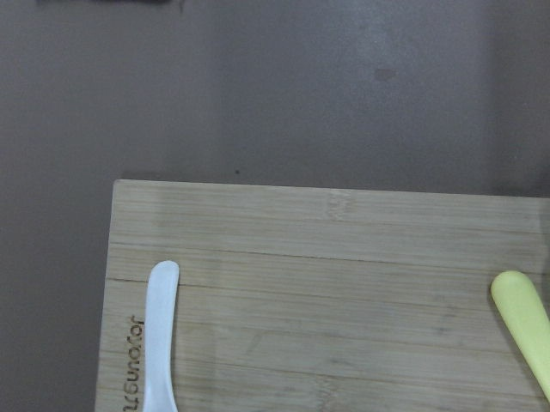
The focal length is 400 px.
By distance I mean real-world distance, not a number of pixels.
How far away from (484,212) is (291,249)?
11.2cm

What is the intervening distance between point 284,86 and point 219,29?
6.1 cm

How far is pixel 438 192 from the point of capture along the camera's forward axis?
24.3cm

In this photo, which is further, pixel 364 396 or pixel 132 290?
pixel 132 290

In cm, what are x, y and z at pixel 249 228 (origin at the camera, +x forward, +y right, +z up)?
(24.2, -1.6, -1.5)

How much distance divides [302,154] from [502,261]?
5.18 inches

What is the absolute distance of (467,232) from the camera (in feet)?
0.74

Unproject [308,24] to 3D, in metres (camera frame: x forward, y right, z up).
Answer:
(0.263, 0.021, 0.119)

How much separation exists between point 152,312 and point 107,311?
0.04 metres

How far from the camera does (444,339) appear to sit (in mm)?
223

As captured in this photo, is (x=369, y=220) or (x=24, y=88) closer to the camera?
(x=369, y=220)

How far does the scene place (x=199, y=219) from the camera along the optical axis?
0.806 ft

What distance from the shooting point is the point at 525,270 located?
0.22 m

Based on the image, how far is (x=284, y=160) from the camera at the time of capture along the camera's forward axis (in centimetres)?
25.7

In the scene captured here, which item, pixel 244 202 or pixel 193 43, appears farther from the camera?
pixel 193 43

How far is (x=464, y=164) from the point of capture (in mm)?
243

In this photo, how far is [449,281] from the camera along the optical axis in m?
0.23

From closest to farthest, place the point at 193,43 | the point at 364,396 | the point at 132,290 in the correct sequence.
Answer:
1. the point at 364,396
2. the point at 132,290
3. the point at 193,43

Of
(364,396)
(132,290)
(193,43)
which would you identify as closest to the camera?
(364,396)

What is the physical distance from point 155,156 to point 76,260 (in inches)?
3.50

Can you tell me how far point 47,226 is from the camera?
0.900 feet

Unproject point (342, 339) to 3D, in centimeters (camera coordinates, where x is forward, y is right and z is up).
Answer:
(23.1, 3.9, -7.8)

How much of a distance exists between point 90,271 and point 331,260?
0.530ft
